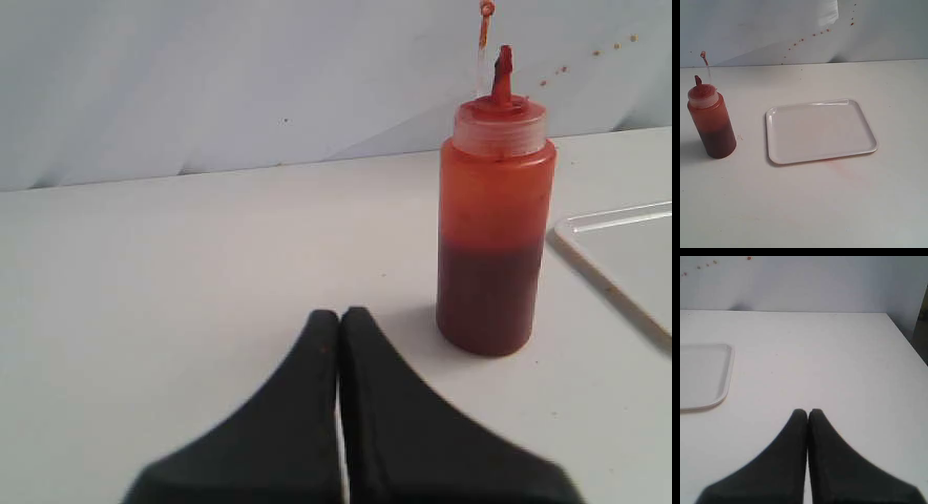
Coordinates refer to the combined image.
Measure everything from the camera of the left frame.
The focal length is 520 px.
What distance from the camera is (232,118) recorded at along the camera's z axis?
0.66 m

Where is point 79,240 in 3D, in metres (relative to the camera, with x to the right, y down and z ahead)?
(-0.274, 0.013, 0.560)

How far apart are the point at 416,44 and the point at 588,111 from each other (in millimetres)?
270

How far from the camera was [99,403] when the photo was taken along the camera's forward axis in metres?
0.36

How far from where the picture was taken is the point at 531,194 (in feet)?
1.00

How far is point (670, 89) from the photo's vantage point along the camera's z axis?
28.03 inches

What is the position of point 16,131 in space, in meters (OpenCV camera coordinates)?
(-0.388, -0.118, 0.637)

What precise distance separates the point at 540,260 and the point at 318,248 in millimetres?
224

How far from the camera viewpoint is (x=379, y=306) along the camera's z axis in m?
0.42

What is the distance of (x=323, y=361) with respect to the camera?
96mm

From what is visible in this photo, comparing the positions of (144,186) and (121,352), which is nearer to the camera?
(121,352)

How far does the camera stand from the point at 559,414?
0.32 meters

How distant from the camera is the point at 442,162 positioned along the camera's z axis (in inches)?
12.81

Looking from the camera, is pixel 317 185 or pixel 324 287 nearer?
pixel 324 287

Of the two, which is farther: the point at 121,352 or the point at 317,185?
the point at 317,185

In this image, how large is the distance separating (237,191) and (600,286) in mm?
413

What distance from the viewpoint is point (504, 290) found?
0.34 m

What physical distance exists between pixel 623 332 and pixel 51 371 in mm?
423

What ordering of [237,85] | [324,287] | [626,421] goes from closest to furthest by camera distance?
[626,421]
[324,287]
[237,85]

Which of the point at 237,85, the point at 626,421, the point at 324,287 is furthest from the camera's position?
the point at 237,85

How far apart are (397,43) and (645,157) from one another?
33.6cm

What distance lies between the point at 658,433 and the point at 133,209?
1.806 feet

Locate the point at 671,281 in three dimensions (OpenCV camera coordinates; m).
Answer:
(0.272, 0.043, 0.422)
